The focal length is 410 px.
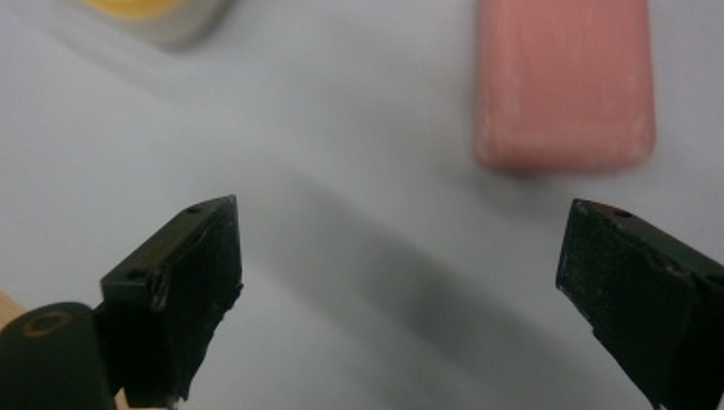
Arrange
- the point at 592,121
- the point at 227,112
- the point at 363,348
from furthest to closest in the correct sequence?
the point at 227,112, the point at 363,348, the point at 592,121

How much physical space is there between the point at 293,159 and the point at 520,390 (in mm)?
116

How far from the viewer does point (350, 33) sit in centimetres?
16.9

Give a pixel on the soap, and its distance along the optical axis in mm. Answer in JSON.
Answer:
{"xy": [562, 68], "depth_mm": 127}

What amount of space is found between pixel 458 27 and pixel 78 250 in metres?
0.177

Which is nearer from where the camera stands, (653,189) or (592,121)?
(592,121)

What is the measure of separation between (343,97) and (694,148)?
0.431ft

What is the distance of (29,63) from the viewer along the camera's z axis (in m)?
0.180

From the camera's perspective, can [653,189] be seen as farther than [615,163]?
Yes

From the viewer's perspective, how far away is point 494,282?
0.146m

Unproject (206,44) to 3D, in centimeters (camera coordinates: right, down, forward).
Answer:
(-6.6, -6.9, 17.4)

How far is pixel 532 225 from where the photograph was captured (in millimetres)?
149

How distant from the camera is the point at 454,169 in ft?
0.509

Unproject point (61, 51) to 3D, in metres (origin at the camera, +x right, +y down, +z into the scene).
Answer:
(-0.134, -0.068, 0.180)

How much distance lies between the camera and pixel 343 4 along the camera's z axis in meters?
0.172

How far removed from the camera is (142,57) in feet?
0.575

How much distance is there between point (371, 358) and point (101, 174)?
13.1cm

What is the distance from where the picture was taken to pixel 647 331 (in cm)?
6.8
